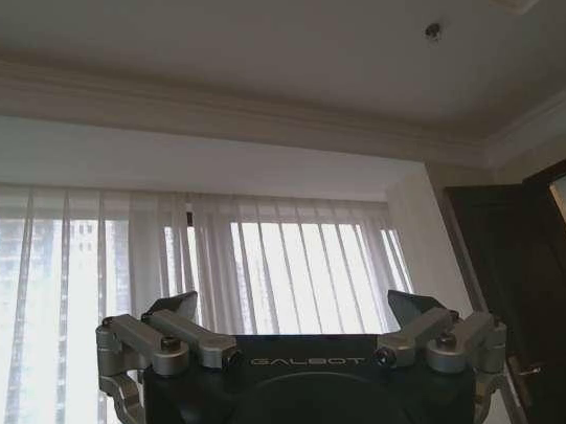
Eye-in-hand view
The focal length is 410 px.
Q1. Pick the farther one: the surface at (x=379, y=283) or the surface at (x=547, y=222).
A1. surface at (x=379, y=283)

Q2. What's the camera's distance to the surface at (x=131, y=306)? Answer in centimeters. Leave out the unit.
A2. 236

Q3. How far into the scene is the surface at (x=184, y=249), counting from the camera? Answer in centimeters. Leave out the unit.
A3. 267

